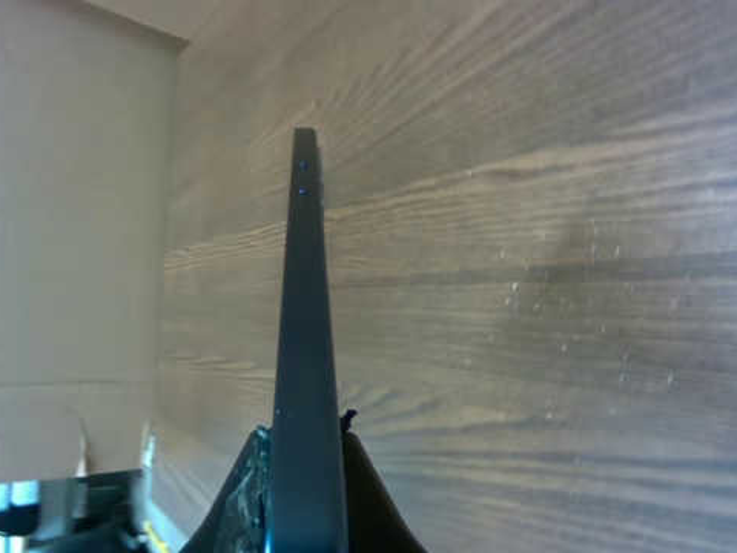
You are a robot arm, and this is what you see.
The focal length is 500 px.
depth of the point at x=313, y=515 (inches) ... 2.5
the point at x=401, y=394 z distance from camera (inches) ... 15.5
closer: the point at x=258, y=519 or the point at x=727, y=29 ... point at x=258, y=519
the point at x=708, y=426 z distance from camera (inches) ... 9.6
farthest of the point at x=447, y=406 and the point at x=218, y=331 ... point at x=218, y=331
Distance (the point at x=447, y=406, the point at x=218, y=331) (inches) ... 15.8
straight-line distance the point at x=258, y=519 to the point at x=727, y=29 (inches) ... 12.0
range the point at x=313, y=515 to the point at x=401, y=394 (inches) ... 13.3
